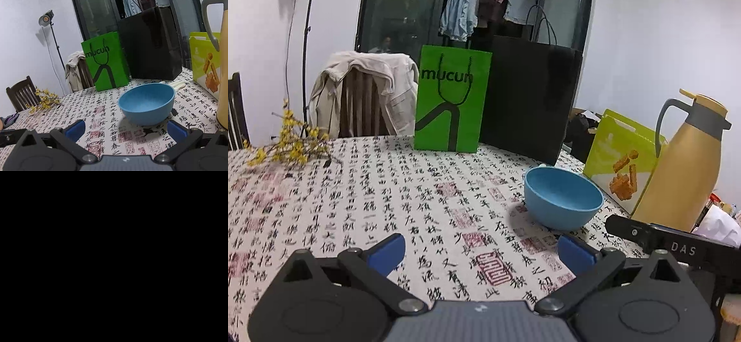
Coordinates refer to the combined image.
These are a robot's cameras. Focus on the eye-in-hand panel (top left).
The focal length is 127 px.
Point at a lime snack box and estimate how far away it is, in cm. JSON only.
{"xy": [204, 60], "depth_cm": 35.4}
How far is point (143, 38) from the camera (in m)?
0.551
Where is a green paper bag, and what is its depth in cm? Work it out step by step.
Pixel: (106, 63)
Edges: (88, 68), (124, 56)
Apparent size = sqrt((124 - 88)^2 + (68 - 56)^2) = 38 px
Actual size ≈ 19.8 cm
Depth = focal length * actual size / apparent size = 127 * 19.8 / 38 = 66.2 cm
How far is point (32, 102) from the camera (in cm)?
109.4
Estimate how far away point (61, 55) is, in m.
1.706
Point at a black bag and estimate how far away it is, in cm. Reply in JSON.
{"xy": [152, 45], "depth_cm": 53.7}
